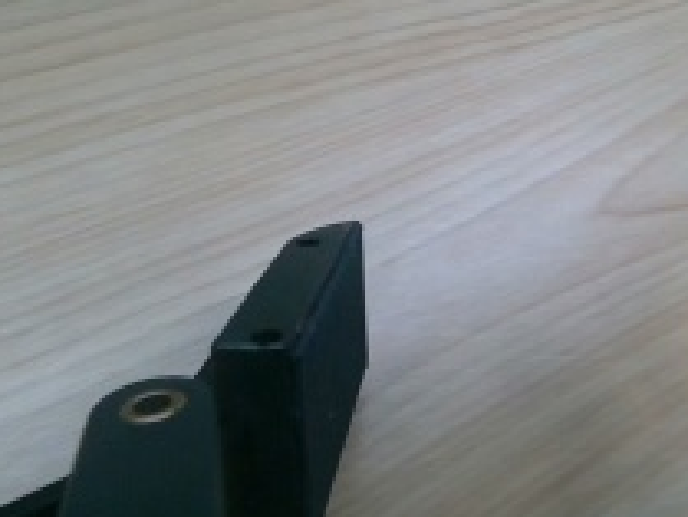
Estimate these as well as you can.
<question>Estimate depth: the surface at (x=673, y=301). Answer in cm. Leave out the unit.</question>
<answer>13.1</answer>
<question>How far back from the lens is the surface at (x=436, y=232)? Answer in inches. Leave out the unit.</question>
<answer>5.4</answer>
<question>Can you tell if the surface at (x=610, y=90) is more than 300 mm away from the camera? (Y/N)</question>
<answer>N</answer>
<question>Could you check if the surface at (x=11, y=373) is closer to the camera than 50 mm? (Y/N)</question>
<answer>N</answer>
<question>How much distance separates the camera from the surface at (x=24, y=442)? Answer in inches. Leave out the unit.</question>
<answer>4.5</answer>
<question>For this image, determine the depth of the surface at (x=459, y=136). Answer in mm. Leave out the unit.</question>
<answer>146</answer>
